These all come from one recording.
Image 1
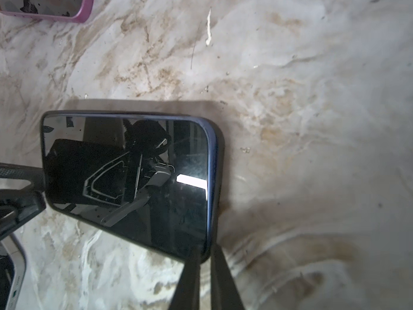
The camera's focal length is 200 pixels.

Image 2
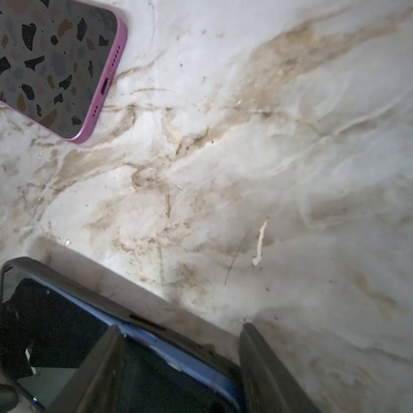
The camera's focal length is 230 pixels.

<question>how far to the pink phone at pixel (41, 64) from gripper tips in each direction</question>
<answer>left 8.5 cm; up 9.6 cm; forward 10.5 cm</answer>
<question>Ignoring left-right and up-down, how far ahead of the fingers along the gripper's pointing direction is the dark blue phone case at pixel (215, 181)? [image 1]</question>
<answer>1.8 cm</answer>
